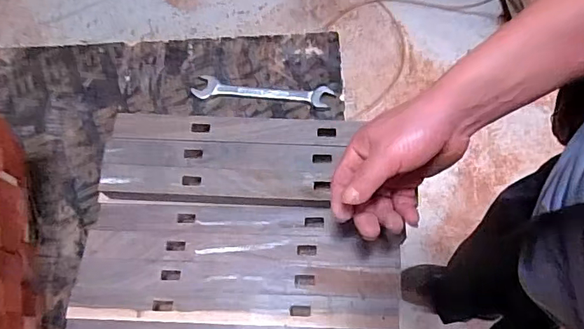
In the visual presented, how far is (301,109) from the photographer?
1.996ft

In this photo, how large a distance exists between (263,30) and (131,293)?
1178 mm

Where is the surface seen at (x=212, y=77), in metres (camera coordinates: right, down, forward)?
(-0.107, -0.118, 0.634)

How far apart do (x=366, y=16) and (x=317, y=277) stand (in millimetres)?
1228

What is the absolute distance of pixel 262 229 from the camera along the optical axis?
49.5 cm

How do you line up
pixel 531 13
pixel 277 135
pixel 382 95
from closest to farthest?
1. pixel 531 13
2. pixel 277 135
3. pixel 382 95

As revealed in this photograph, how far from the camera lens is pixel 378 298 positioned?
0.460 metres

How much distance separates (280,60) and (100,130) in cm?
25.3

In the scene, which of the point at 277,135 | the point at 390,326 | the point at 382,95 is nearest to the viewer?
the point at 390,326

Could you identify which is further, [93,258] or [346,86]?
[346,86]

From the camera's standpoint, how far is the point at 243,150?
49.6 centimetres

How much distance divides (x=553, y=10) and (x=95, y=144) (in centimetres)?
53.2

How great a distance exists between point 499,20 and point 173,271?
1383mm

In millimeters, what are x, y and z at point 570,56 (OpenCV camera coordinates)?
(220, -85, 357)

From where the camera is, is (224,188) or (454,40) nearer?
(224,188)

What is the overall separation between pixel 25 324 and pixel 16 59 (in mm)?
366

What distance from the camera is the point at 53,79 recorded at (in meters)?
0.648

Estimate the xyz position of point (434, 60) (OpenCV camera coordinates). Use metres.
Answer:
(0.454, -0.333, 1.463)

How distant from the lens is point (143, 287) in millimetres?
483

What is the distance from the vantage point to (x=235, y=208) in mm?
505

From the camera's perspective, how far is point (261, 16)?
4.877 ft

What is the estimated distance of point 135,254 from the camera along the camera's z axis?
0.495 meters

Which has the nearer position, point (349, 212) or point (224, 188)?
point (349, 212)
